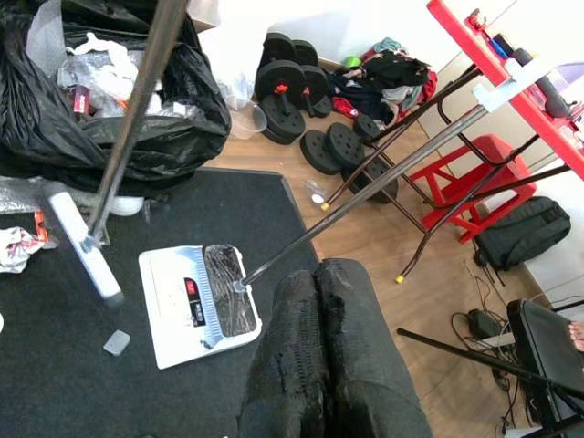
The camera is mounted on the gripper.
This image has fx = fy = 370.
lens-to-spot at 465,294 distance:
1.61 metres
the spot at 306,167 camera range:
1.36 metres
farther of the spot at 402,306 and the spot at 234,202:
the spot at 402,306
measured depth of the spot at 168,251:
0.84 metres
the spot at 14,197 observed depth:
0.70 metres
the spot at 243,142 camera depth:
1.22 metres
